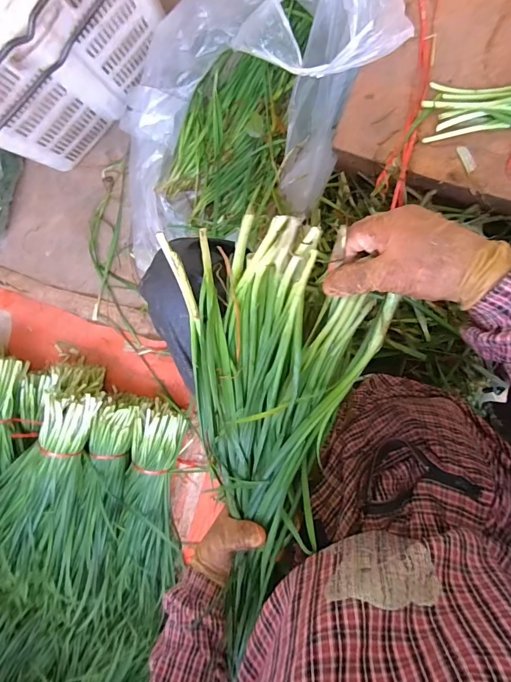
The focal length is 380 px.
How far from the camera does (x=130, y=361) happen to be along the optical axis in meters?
0.893

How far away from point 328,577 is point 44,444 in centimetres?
68.5

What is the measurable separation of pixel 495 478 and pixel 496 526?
4.6 centimetres

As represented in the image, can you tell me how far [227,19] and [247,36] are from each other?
101 mm

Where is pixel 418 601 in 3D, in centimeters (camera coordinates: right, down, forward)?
(11.6, 18.6, 27.5)

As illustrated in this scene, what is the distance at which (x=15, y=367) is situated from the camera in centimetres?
84.9

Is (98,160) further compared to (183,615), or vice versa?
(98,160)

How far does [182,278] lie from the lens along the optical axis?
376 mm

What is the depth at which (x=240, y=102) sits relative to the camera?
792mm

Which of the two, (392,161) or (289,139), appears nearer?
(392,161)

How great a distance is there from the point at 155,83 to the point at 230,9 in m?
0.206

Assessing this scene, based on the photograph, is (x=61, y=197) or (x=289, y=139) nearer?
(x=289, y=139)

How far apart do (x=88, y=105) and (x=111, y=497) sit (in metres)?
0.814

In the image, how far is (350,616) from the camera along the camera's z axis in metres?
0.257

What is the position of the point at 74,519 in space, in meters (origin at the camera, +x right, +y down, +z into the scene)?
(-0.387, 0.381, 0.840)

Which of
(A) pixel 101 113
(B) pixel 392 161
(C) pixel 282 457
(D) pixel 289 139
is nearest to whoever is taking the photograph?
(C) pixel 282 457

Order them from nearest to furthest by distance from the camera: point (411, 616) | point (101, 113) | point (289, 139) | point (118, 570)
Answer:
point (411, 616), point (289, 139), point (101, 113), point (118, 570)

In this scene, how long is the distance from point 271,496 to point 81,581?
27.75 inches

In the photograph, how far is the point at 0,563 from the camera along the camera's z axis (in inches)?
33.36

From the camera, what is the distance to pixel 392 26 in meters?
0.478

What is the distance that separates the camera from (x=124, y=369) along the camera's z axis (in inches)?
35.80

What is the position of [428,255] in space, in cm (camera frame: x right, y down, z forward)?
(13.3, -6.5, 29.0)

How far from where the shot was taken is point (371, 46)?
1.610 feet
